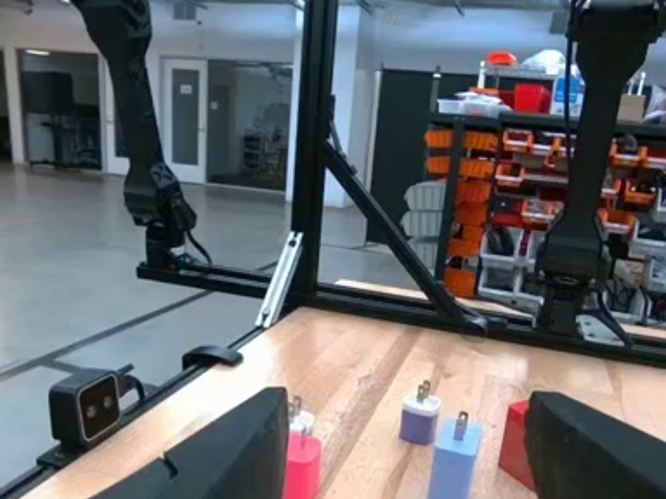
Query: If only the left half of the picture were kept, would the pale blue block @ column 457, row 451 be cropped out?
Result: yes
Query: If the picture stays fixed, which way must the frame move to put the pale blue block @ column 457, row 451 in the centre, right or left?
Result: right
